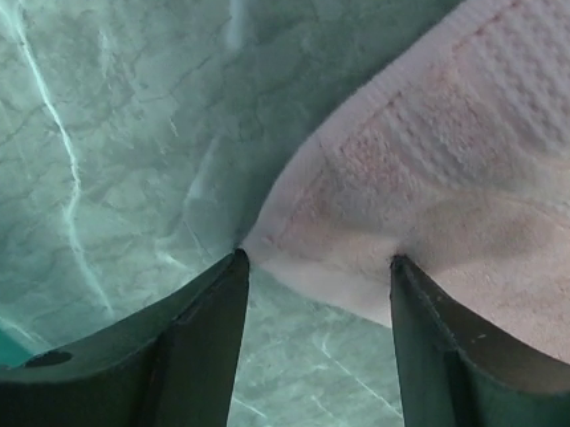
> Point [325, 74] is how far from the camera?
The photo places point [325, 74] at a depth of 11.2 cm.
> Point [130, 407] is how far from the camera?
The photo places point [130, 407] at a depth of 7.1 cm.
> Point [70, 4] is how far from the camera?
The photo places point [70, 4] at a depth of 10.7 cm.
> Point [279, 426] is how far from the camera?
The photo places point [279, 426] at a depth of 22.1 cm.
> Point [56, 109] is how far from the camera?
The photo places point [56, 109] at a depth of 12.4 cm.
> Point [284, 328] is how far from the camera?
The photo places point [284, 328] at a depth of 17.4 cm.
